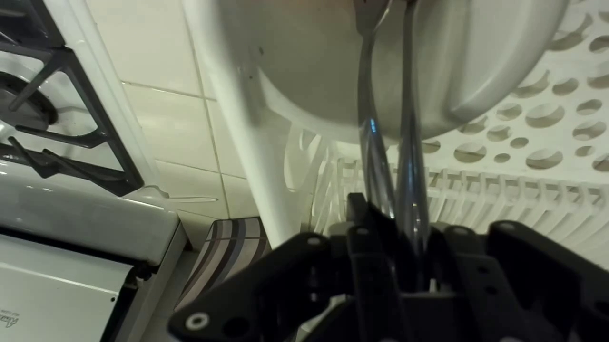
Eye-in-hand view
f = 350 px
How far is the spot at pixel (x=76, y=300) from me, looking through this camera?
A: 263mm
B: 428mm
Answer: B
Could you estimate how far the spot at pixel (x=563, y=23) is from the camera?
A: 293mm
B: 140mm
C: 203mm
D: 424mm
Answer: C
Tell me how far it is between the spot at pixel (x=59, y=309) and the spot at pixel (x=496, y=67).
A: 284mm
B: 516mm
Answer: B
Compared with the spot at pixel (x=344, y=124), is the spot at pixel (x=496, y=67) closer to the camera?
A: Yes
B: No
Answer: A
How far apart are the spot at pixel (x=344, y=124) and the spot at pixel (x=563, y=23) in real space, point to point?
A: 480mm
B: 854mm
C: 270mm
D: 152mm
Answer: D
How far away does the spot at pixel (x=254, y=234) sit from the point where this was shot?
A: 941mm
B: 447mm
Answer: B
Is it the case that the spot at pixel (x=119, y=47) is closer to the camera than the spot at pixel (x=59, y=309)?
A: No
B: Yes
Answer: B
